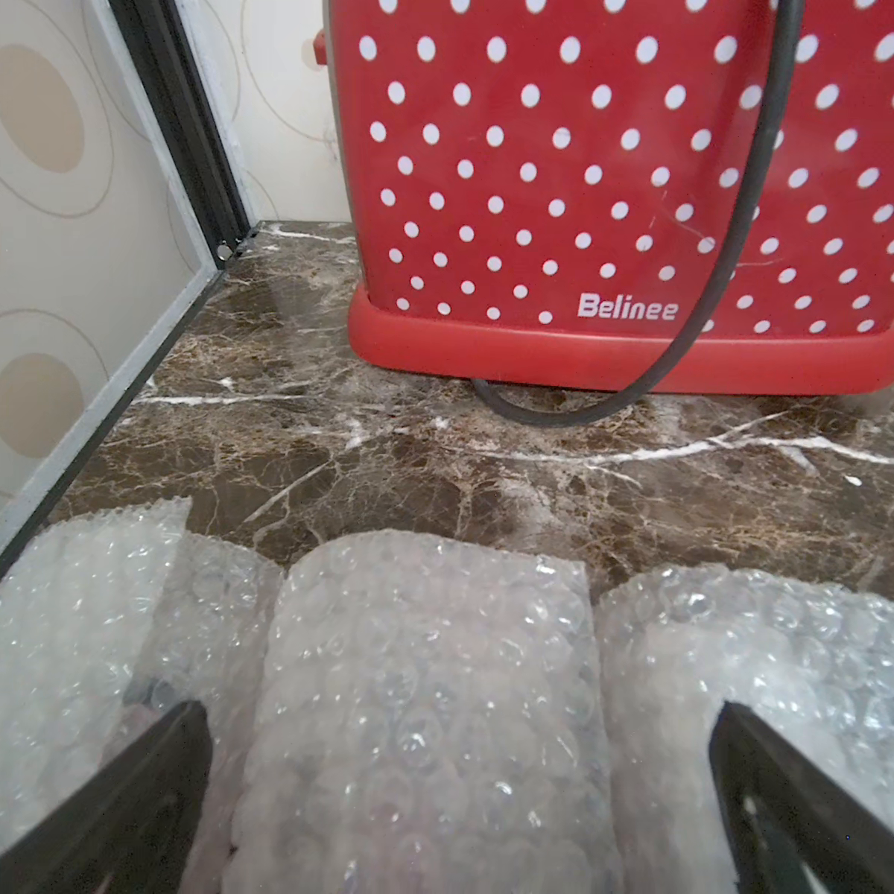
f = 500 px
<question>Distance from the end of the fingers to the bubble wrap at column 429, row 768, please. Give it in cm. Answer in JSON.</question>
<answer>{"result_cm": 1.2}</answer>
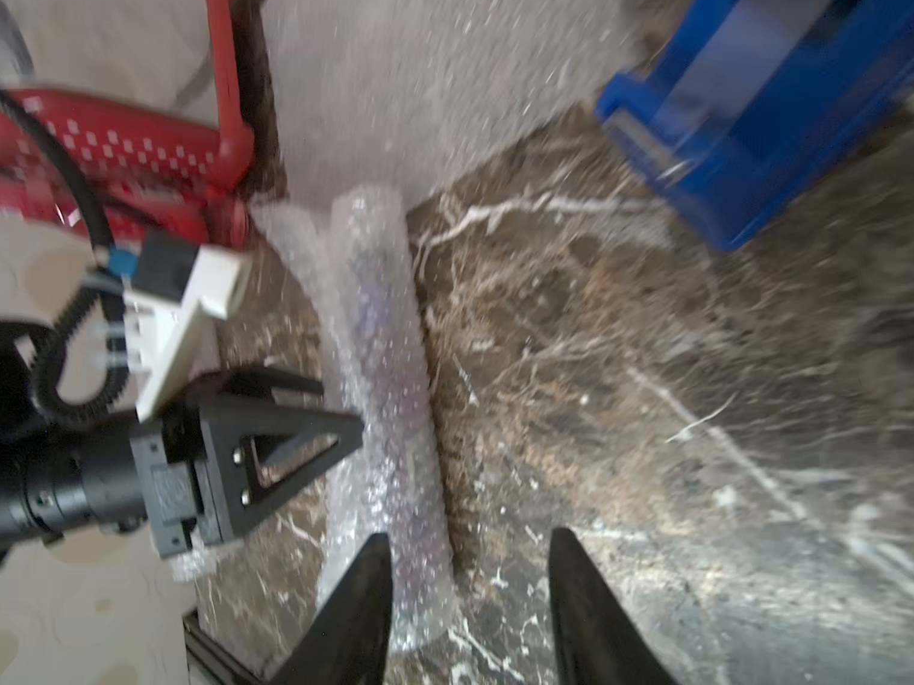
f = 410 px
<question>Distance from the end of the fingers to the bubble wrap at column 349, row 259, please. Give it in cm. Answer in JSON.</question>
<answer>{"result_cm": 19.5}</answer>
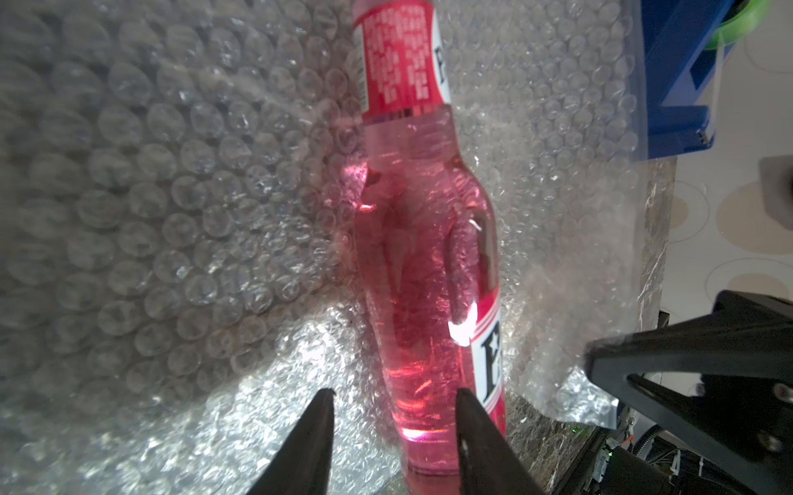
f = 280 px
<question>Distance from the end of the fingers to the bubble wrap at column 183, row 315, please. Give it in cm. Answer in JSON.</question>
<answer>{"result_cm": 7.5}</answer>
